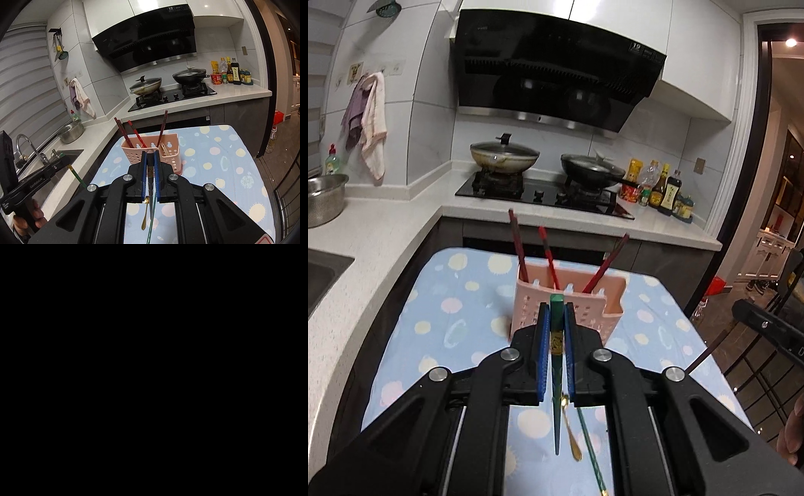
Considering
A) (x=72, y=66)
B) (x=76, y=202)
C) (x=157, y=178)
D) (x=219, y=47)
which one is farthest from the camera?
(x=219, y=47)

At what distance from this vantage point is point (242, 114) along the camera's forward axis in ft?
2.305

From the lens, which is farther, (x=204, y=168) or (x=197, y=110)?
(x=197, y=110)

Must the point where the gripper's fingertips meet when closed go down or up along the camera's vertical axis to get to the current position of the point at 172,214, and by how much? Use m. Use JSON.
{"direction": "down", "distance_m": 0.214}

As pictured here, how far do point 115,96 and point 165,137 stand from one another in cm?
93.2

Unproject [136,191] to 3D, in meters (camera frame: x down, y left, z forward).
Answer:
(0.043, 0.009, 0.067)

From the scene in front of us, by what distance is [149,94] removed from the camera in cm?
108.5

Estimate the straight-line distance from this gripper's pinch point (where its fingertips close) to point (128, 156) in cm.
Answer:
28.4

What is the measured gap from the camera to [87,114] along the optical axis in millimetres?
974

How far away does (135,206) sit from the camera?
0.311m

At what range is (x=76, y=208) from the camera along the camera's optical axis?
0.042m

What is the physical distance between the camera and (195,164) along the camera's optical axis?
1.302 ft

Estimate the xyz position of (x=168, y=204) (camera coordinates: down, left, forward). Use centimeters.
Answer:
(23.7, -5.3, 29.1)

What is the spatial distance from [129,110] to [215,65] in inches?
41.24

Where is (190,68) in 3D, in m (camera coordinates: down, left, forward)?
(-0.485, -0.331, 0.852)

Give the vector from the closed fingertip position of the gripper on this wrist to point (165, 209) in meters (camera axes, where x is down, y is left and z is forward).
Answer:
(0.210, -0.044, 0.150)

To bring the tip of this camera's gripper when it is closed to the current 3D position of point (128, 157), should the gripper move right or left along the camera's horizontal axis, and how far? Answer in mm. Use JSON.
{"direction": "left", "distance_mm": 78}

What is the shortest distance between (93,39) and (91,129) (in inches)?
33.34

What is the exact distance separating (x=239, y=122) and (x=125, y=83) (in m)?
1.301

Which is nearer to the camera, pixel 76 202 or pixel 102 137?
pixel 76 202

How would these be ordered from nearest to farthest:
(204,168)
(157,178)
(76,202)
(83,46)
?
(76,202) < (157,178) < (204,168) < (83,46)

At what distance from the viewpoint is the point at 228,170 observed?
1.034 ft

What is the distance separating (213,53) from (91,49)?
1.261 metres

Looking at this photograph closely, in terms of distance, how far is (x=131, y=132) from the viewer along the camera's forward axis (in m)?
0.976

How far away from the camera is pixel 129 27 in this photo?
2.284 ft

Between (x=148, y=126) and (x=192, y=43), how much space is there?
926mm

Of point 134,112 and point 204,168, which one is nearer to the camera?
point 204,168
